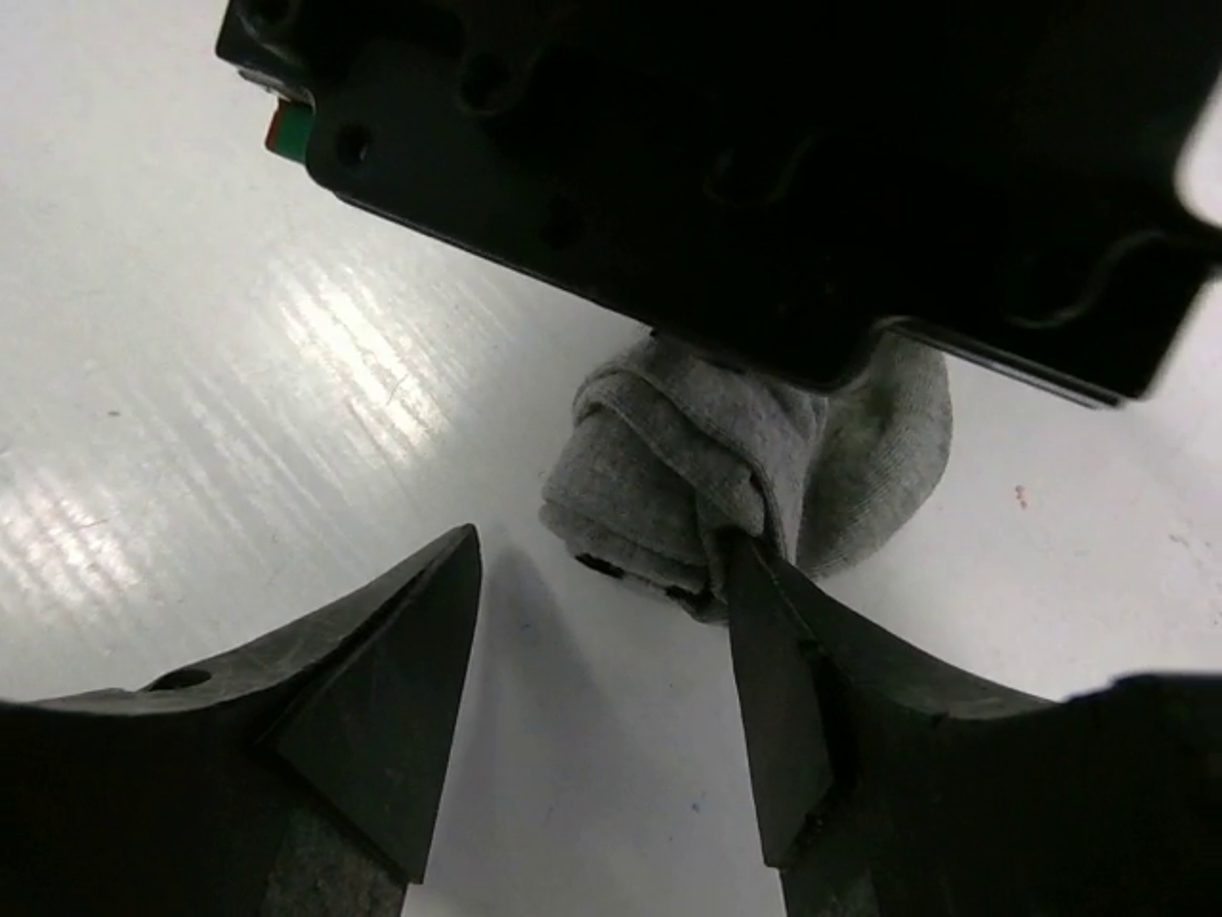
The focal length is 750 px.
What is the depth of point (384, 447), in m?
0.165
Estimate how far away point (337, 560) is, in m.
0.158
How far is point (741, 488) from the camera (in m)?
0.137
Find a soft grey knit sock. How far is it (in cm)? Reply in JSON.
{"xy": [690, 449], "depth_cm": 13.7}
